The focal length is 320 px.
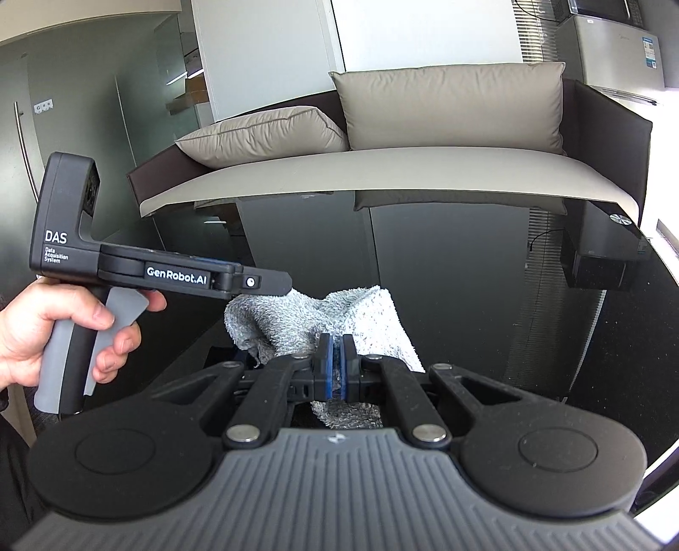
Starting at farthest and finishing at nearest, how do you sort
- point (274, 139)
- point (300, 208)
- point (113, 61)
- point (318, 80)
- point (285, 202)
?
1. point (113, 61)
2. point (318, 80)
3. point (274, 139)
4. point (285, 202)
5. point (300, 208)

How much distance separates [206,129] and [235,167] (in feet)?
1.19

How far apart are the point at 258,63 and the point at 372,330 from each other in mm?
1988

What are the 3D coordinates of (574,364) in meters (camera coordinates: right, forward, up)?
(0.166, 0.166, -0.067)

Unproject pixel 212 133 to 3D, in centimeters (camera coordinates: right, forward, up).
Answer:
(-67.4, 150.9, 73.8)

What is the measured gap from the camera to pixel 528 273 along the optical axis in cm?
26.8

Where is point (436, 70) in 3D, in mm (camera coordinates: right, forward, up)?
(389, 1014, 780)

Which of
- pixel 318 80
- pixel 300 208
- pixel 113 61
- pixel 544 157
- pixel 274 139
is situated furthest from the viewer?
pixel 113 61

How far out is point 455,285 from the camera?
0.28m

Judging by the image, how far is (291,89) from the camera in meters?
1.60

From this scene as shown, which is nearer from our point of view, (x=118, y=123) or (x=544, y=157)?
(x=544, y=157)

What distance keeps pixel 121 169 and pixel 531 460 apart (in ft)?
11.54

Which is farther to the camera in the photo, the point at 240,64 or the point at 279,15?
the point at 240,64

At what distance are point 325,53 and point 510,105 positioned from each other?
1.02 meters

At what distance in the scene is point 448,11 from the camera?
3.410ft

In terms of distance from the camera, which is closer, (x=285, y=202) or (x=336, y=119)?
(x=285, y=202)

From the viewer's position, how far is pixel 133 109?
8.293 feet

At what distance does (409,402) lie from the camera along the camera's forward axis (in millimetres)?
69

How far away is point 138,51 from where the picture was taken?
7.682ft

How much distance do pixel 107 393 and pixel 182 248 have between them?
0.34m

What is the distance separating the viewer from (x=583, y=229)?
31.8 cm

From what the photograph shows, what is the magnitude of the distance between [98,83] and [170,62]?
0.99 meters

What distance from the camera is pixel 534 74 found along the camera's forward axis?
32.68 inches
